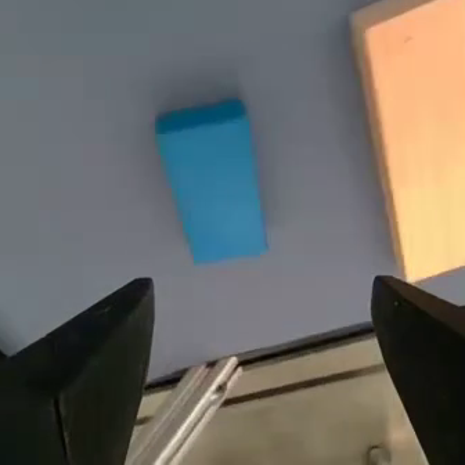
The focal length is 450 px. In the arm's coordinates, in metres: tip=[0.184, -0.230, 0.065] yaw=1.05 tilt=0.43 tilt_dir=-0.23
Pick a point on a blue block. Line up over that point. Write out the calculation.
Blue block: at (213, 180)
Spot straight below the gripper: (231, 175)
Gap right in the image: about -0.006 m
Gap up in the image: about -0.001 m
Image right, in the arm's axes = (cos(yaw), sin(yaw)) = (cos(1.05), sin(1.05)) = (0.498, 0.867)
Image up, in the arm's axes = (-sin(yaw), cos(yaw)) = (-0.867, 0.498)
Move = gap right * image right + gap up * image up = -0.006 * (0.498, 0.867) + (-0.001) * (-0.867, 0.498) = (-0.002, -0.006) m
New position = tip + move = (0.184, -0.230) + (-0.002, -0.006) = (0.182, -0.236) m
Length of the move = sqrt((-0.002)^2 + (-0.006)^2) = 0.006 m
Already lined up (within 0.02 m)? 0.006 < 0.02, so yes
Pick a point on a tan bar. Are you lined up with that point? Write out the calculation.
Tan bar: at (422, 126)
Spot straight below the gripper: (231, 175)
Gap right in the image: about 0.060 m
Gap up in the image: about 0.014 m
Image right, in the arm's axes = (cos(yaw), sin(yaw)) = (cos(1.05), sin(1.05)) = (0.498, 0.867)
Image up, in the arm's axes = (-sin(yaw), cos(yaw)) = (-0.867, 0.498)
Move = gap right * image right + gap up * image up = 0.060 * (0.498, 0.867) + 0.014 * (-0.867, 0.498) = (0.018, 0.059) m
New position = tip + move = (0.184, -0.230) + (0.018, 0.059) = (0.202, -0.171) m
Length of the move = sqrt(0.018^2 + 0.059^2) = 0.062 m
Lined up (within 0.02 m)? 0.062 >= 0.02, so no
